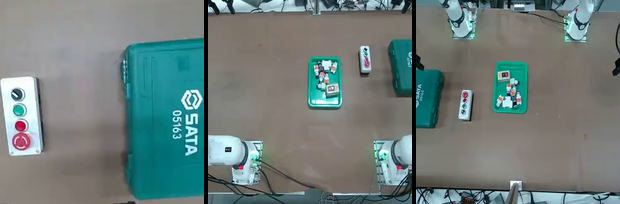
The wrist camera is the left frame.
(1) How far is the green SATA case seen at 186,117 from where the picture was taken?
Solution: 50.9 cm
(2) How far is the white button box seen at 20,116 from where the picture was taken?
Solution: 50.8 cm
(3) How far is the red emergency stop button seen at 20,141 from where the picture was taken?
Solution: 50.7 cm
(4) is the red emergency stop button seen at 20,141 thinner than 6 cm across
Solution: Yes
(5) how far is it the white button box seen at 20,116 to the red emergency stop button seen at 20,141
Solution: 5.4 cm
